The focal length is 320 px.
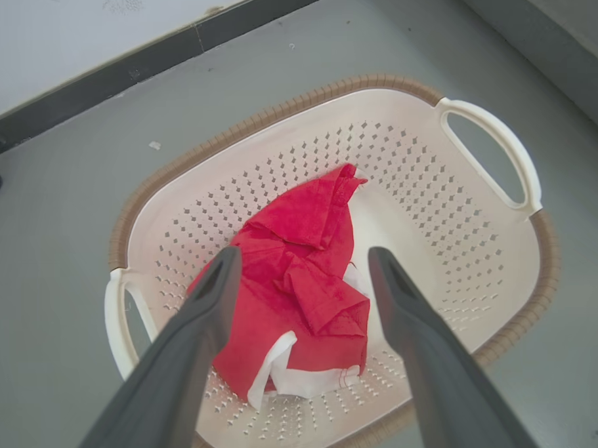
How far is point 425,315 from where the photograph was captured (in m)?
0.073

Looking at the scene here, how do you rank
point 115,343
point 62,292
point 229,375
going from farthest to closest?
point 62,292, point 229,375, point 115,343

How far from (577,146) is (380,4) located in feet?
1.190

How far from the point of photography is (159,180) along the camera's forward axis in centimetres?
23.9

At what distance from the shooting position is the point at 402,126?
29.0 centimetres

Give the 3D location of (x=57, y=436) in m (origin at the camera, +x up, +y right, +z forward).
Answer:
(-0.216, -0.244, 0.330)

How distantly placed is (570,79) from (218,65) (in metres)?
0.465

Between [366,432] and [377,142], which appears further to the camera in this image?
[377,142]

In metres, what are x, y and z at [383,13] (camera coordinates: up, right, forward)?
(0.338, 0.135, 0.496)

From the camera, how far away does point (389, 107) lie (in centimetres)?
27.8

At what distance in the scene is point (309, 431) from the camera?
231mm

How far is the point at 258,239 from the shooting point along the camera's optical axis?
33.9cm

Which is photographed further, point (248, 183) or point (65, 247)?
point (65, 247)

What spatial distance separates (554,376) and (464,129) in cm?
30.6

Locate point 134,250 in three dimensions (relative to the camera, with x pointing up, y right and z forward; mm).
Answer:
(-19, -118, 235)

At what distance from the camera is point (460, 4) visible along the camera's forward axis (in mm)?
491

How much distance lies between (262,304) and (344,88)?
0.187 metres

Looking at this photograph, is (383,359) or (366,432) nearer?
(366,432)

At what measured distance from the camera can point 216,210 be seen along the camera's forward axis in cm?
30.6

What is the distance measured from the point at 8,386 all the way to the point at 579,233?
26.38 inches

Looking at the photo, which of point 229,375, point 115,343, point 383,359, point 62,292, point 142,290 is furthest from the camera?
point 62,292

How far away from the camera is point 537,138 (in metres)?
0.414

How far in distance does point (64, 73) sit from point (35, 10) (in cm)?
8.3
